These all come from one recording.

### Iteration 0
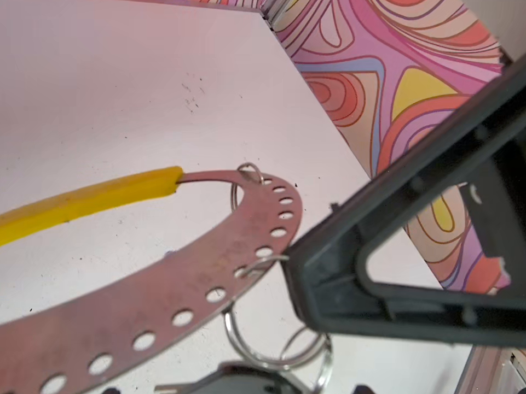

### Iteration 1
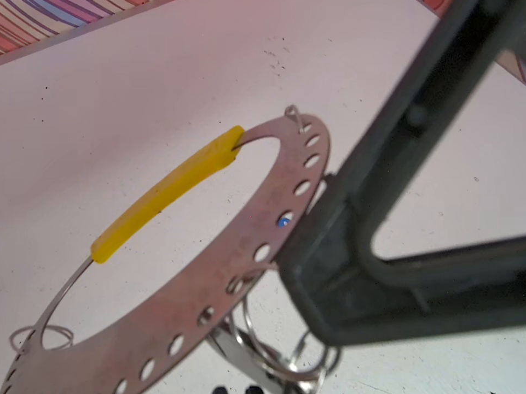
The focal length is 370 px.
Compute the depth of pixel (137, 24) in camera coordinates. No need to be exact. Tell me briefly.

It's about 51 cm away.

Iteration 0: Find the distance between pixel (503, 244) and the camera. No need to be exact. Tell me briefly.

Roughly 10 cm.

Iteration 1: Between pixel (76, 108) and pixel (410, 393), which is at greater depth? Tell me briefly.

Pixel (76, 108) is farther.

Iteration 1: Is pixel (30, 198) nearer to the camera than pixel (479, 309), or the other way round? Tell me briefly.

Pixel (479, 309) is closer to the camera.

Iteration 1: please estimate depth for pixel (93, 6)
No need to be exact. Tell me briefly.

I'd estimate 51 cm.

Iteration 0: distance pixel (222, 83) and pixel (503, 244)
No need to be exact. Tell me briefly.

53 cm or so.

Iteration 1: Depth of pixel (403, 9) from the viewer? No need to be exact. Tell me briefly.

Pixel (403, 9) sits about 62 cm away.

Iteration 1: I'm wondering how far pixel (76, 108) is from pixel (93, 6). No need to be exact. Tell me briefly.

That's roughly 18 cm.

